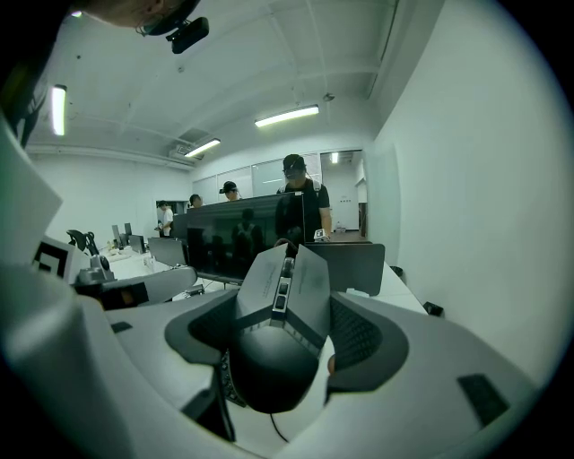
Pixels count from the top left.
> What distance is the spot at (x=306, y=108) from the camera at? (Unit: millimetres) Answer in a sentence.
In this image, the depth of the spot at (x=306, y=108) is roughly 1766 mm.
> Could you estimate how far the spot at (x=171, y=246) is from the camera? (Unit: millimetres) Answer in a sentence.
The spot at (x=171, y=246) sits 908 mm from the camera.
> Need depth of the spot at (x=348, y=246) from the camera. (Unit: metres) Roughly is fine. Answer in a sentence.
From the lens, the spot at (x=348, y=246) is about 0.51 m away.
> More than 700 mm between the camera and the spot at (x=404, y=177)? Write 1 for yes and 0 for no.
1
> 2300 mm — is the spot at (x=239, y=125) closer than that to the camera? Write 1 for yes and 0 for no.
0
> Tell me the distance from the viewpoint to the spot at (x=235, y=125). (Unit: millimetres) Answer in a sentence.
In camera coordinates, the spot at (x=235, y=125) has a depth of 2924 mm.
